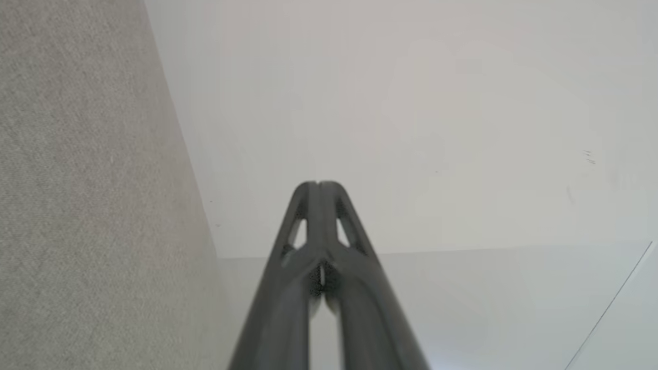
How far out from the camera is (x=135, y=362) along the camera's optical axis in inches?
12.70

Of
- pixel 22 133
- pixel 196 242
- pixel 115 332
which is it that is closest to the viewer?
pixel 22 133

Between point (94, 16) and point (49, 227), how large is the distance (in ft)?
0.471

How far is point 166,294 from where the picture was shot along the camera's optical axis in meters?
0.386

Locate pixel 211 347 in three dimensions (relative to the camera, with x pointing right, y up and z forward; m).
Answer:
(-0.153, -0.210, 0.558)

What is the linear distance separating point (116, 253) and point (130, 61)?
0.149 metres

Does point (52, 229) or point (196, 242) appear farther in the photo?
point (196, 242)

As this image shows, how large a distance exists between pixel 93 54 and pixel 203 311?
0.357 m

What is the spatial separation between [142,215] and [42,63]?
154 millimetres

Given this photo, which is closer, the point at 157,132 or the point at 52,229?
the point at 52,229

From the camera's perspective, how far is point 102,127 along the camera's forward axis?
0.886 feet

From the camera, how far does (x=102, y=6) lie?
0.885 feet

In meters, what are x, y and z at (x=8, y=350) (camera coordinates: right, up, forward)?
(-0.149, -0.077, 0.193)

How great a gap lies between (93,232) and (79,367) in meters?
0.079

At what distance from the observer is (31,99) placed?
0.200 m

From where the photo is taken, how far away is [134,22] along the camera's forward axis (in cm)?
32.4

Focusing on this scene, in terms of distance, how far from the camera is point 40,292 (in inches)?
8.34

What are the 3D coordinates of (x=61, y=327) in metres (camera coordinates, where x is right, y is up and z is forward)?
(-0.147, -0.078, 0.230)

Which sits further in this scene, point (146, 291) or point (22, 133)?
point (146, 291)

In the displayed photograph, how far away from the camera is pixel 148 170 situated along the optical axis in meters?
0.349

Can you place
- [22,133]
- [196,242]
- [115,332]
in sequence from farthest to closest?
[196,242], [115,332], [22,133]

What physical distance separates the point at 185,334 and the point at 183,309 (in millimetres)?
28

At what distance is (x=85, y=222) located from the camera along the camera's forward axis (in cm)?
25.0
